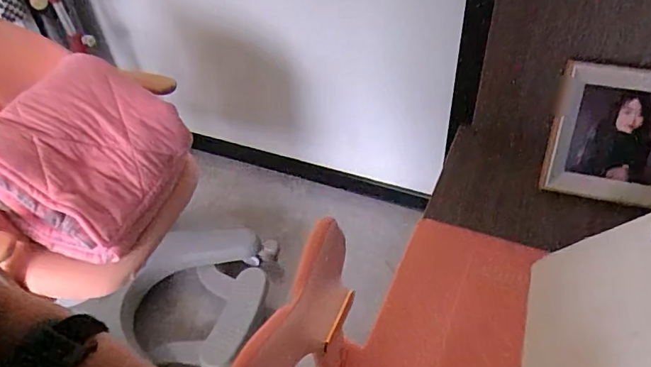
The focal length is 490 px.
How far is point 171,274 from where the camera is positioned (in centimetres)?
145.7

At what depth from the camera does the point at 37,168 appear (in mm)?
860

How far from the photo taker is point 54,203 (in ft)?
2.81

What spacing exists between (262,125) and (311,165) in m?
0.22

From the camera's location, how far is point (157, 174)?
997 mm

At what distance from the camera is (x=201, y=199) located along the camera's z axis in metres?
1.60

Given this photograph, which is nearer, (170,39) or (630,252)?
(630,252)

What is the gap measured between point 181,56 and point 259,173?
1.616ft

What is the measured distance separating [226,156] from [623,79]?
55.90 inches

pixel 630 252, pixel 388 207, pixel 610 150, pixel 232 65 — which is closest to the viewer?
pixel 630 252

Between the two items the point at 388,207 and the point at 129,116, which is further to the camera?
the point at 388,207

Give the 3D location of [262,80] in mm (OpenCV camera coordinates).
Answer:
(-193, -318, 1522)

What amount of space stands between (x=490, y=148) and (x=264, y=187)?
45.25 inches

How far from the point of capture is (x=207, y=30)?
1.42 meters

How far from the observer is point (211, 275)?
146.1cm

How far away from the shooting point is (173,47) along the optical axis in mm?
1572

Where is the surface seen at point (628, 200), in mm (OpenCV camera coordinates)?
(415, 23, 661)

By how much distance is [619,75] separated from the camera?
25.35 inches

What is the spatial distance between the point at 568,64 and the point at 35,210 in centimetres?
88.4

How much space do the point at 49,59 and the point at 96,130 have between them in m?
0.19

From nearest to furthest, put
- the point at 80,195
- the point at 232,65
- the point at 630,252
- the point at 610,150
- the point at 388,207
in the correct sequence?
the point at 630,252
the point at 610,150
the point at 80,195
the point at 232,65
the point at 388,207

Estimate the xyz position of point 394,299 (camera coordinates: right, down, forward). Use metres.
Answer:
(0.084, 0.141, 0.596)

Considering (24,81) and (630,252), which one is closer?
(630,252)
